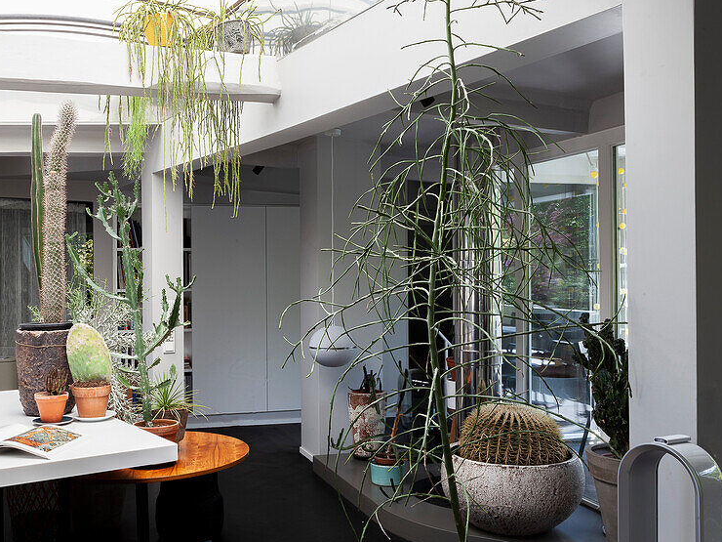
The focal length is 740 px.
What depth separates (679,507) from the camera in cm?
191

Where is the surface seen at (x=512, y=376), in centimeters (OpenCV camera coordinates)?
(101, 71, 505)

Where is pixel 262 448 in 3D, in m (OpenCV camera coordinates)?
(-0.82, 1.48, 6.05)

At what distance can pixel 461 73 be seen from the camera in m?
3.09

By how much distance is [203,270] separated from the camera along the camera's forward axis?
22.2ft

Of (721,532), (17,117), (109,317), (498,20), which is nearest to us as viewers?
(721,532)

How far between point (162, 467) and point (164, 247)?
306 centimetres

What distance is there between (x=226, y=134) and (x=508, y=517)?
8.00ft

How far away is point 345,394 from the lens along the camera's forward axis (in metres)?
5.53

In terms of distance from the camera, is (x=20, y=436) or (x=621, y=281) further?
(x=621, y=281)

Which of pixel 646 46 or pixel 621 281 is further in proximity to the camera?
pixel 621 281

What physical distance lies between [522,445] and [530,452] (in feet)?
0.16

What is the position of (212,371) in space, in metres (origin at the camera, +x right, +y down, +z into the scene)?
(-1.40, 0.94, 6.80)

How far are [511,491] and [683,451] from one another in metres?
2.38

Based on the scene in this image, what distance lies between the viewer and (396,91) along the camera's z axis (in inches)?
127

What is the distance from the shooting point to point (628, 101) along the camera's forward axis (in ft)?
6.96

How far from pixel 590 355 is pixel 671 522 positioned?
1.66 m

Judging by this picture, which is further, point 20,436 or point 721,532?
point 20,436

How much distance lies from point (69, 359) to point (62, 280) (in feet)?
1.50

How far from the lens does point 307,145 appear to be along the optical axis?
5559 millimetres

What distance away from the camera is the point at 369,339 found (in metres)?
5.56

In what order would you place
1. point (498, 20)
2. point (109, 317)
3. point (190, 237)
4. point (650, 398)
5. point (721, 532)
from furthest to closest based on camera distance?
1. point (190, 237)
2. point (109, 317)
3. point (498, 20)
4. point (650, 398)
5. point (721, 532)

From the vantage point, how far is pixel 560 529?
391 centimetres
